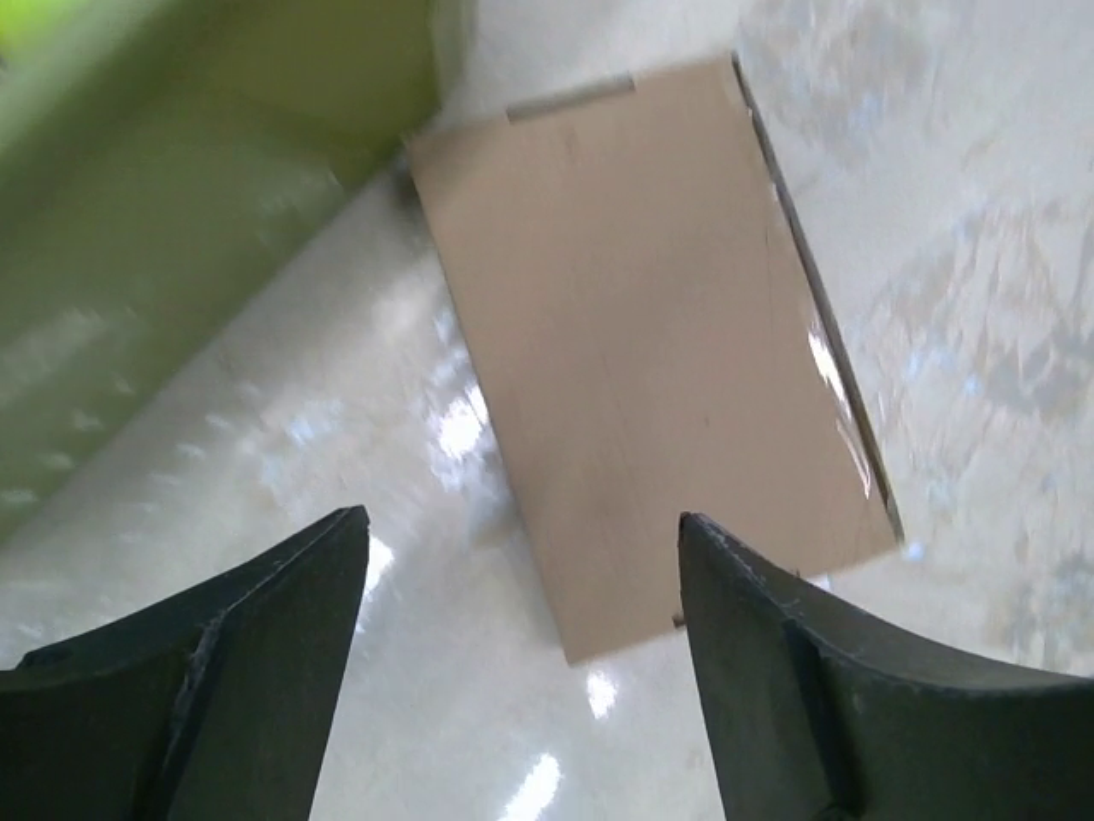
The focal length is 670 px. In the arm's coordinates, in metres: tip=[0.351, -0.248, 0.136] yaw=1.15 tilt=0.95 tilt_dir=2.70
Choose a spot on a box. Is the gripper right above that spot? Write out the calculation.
Box: at (658, 354)
Going straight down, the gripper lands at: (524, 511)
Gap right in the image ≈ 0.048 m
Gap up in the image ≈ 0.057 m
Image right, in the arm's axes = (cos(yaw), sin(yaw)) = (cos(1.15), sin(1.15)) = (0.408, 0.913)
Image up, in the arm's axes = (-sin(yaw), cos(yaw)) = (-0.913, 0.408)
Move = gap right × image right + gap up × image up = 0.048 × (0.408, 0.913) + 0.057 × (-0.913, 0.408) = (-0.032, 0.067) m
Target = tip + move = (0.351, -0.248) + (-0.032, 0.067) = (0.319, -0.181) m
Length of the move = √((-0.032)² + 0.067²) = 0.074 m
Lined up (within 0.02 m)? 0.074 ≥ 0.02, so no
